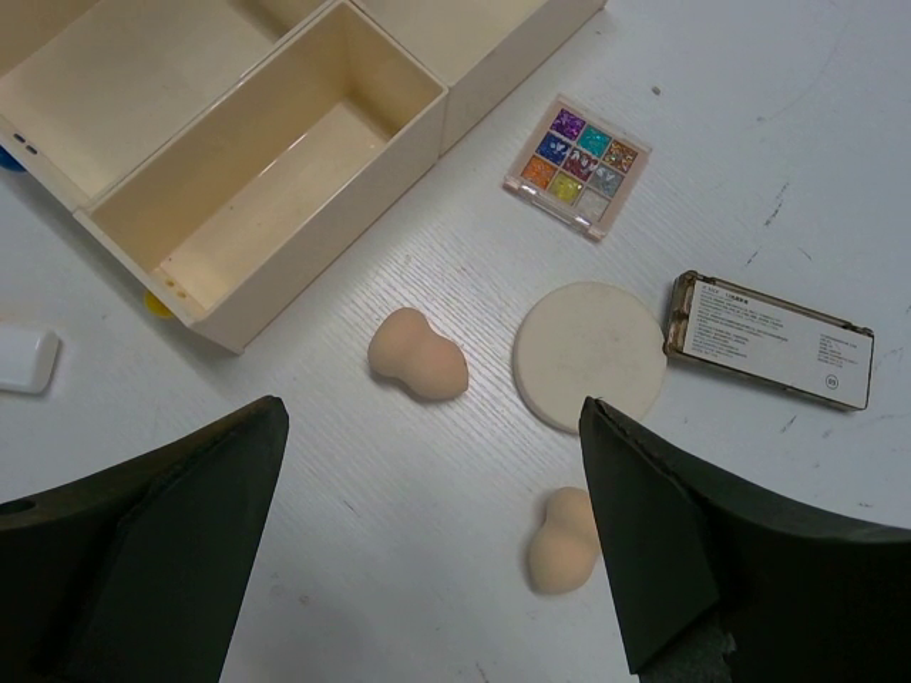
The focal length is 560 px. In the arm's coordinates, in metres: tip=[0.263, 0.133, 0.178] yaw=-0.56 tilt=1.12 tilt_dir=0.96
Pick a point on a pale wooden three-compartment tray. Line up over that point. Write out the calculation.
Pale wooden three-compartment tray: at (225, 141)
Where the gripper would land: (415, 445)
Gap right in the picture ≈ -0.102 m
Gap up in the picture ≈ 0.149 m
Picture right, in the arm's axes = (cos(yaw), sin(yaw)) = (cos(-0.56), sin(-0.56)) = (0.847, -0.531)
Picture up, in the arm's axes = (-sin(yaw), cos(yaw)) = (0.531, 0.847)
Move = gap right × picture right + gap up × picture up = -0.102 × (0.847, -0.531) + 0.149 × (0.531, 0.847) = (-0.007, 0.180) m
Target = tip + move = (0.263, 0.133) + (-0.007, 0.180) = (0.256, 0.313) m
Distance to move = √((-0.007)² + 0.180²) = 0.180 m
Lined up before the move (within 0.02 m)? 0.180 ≥ 0.02, so no
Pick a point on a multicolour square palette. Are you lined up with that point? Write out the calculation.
Multicolour square palette: at (577, 170)
Where the gripper would land: (415, 445)
Gap right in the picture ≈ 0.096 m
Gap up in the picture ≈ 0.169 m
Picture right, in the arm's axes = (cos(yaw), sin(yaw)) = (cos(-0.56), sin(-0.56)) = (0.847, -0.531)
Picture up, in the arm's axes = (-sin(yaw), cos(yaw)) = (0.531, 0.847)
Move = gap right × picture right + gap up × picture up = 0.096 × (0.847, -0.531) + 0.169 × (0.531, 0.847) = (0.171, 0.092) m
Target = tip + move = (0.263, 0.133) + (0.171, 0.092) = (0.434, 0.225) m
Distance to move = √(0.171² + 0.092²) = 0.194 m
Lined up (within 0.02 m)? 0.194 ≥ 0.02, so no
